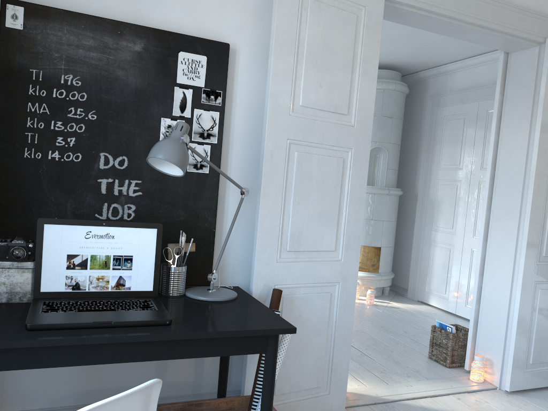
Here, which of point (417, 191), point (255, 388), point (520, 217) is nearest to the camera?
point (255, 388)

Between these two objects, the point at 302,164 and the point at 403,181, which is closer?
the point at 302,164

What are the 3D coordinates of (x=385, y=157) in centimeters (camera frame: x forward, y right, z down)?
(570, 134, -68)

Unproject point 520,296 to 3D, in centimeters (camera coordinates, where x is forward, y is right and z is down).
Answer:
(313, 162, 54)

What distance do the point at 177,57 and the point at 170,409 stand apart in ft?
5.09

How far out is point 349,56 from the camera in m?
2.44

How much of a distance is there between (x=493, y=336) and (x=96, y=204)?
2.77 m

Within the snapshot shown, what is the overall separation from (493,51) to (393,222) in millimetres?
2139

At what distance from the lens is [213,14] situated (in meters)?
2.26

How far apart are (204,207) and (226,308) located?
1.90ft

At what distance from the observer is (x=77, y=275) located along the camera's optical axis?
177 cm

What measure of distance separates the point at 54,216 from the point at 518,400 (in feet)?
9.84

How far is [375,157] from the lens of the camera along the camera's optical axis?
5.76 metres

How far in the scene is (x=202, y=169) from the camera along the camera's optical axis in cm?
225

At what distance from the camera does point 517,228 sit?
3187 millimetres

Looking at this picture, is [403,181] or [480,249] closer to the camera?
[480,249]

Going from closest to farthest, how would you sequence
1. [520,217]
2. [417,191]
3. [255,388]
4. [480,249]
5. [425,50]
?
[255,388] → [520,217] → [480,249] → [425,50] → [417,191]

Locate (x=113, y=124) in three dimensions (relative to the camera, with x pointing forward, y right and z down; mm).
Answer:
(2075, -701, -390)

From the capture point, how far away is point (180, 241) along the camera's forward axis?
2055mm

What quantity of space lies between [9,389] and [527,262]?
3048mm

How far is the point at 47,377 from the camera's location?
2115 mm

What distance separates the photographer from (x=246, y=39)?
7.65 feet

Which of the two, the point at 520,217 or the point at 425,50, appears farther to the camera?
the point at 425,50
